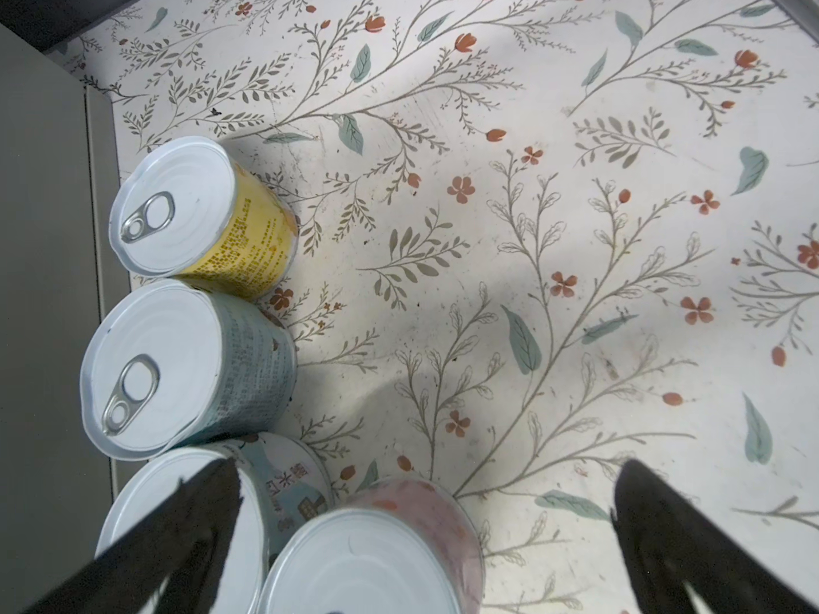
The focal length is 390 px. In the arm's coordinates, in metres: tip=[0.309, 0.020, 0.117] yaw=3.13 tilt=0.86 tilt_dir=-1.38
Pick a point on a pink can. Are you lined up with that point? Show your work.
Pink can: pixel (387, 555)
Spot straight below the gripper: (471, 449)
Offset right in the picture ≈ -0.024 m
Offset up in the picture ≈ -0.028 m
Picture right, in the arm's axes = (cos(yaw), sin(yaw)) = (cos(3.13), sin(3.13)) = (-1.000, 0.012)
Picture up, in the arm's axes = (-sin(yaw), cos(yaw)) = (-0.012, -1.000)
Move = offset right × picture right + offset up × picture up = -0.024 × (-1.000, 0.012) + (-0.028) × (-0.012, -1.000) = (0.024, 0.028) m
Goal = tip + move = (0.309, 0.020) + (0.024, 0.028) = (0.333, 0.048) m
Length of the move = √(0.024² + 0.028²) = 0.037 m
Lined up (within 0.02 m)? 0.037 ≥ 0.02, so no
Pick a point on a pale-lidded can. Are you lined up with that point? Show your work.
Pale-lidded can: pixel (200, 221)
Spot straight below the gripper: (471, 449)
Offset right in the picture ≈ -0.125 m
Offset up in the picture ≈ 0.102 m
Picture right, in the arm's axes = (cos(yaw), sin(yaw)) = (cos(3.13), sin(3.13)) = (-1.000, 0.012)
Picture up, in the arm's axes = (-sin(yaw), cos(yaw)) = (-0.012, -1.000)
Move = offset right × picture right + offset up × picture up = -0.125 × (-1.000, 0.012) + 0.102 × (-0.012, -1.000) = (0.124, -0.103) m
Goal = tip + move = (0.309, 0.020) + (0.124, -0.103) = (0.433, -0.083) m
Length of the move = √(0.124² + (-0.103)²) = 0.161 m
Lined up (within 0.02 m)? 0.161 ≥ 0.02, so no
